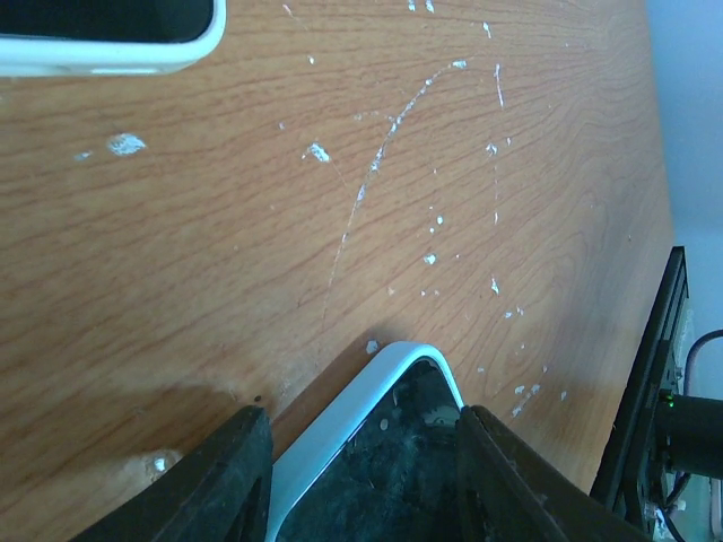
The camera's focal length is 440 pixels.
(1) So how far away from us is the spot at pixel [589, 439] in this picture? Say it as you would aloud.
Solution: twenty-seven centimetres
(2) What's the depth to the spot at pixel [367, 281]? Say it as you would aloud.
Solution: thirteen centimetres
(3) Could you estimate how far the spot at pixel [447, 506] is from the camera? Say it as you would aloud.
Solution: thirteen centimetres
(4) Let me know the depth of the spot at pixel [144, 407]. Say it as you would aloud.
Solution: eight centimetres
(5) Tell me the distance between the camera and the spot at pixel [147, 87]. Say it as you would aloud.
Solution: eight centimetres
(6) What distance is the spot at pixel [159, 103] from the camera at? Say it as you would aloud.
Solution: nine centimetres
